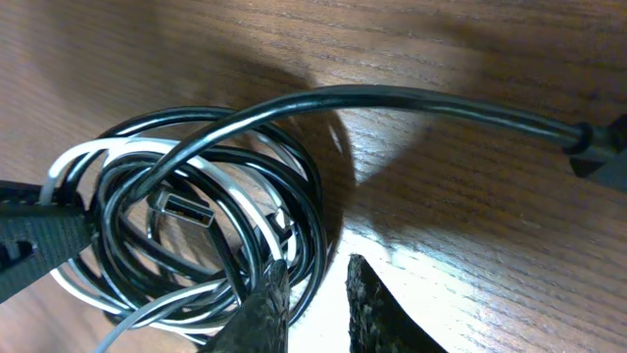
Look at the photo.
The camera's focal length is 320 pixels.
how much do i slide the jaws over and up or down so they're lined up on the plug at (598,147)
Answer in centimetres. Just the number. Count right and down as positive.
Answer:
[5.8, -5.0]
